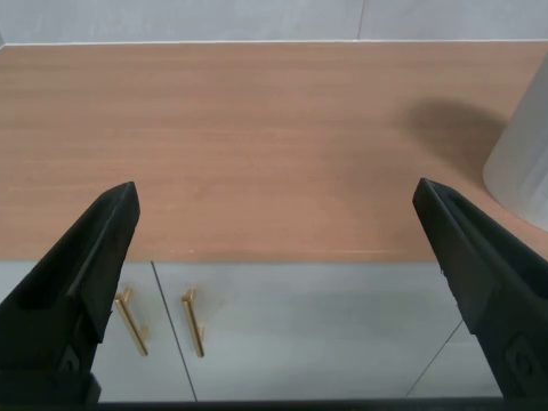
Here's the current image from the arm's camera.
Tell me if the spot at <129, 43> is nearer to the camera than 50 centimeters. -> No
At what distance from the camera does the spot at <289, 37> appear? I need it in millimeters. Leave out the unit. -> 832
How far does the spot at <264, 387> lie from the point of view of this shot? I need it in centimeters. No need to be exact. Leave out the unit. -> 73
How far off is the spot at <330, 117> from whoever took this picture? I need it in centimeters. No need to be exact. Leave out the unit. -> 60
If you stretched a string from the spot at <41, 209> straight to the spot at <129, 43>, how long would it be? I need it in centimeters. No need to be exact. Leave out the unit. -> 54
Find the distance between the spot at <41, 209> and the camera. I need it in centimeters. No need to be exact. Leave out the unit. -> 42
